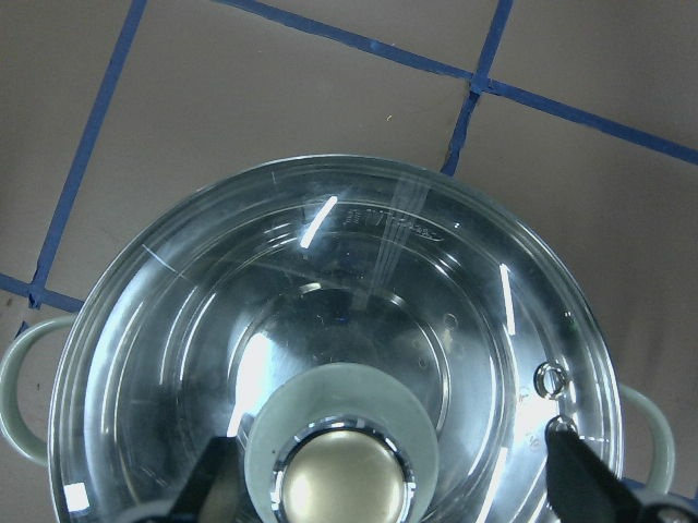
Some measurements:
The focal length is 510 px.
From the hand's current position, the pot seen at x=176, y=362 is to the left.
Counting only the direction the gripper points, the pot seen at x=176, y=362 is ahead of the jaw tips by 0.10 m.
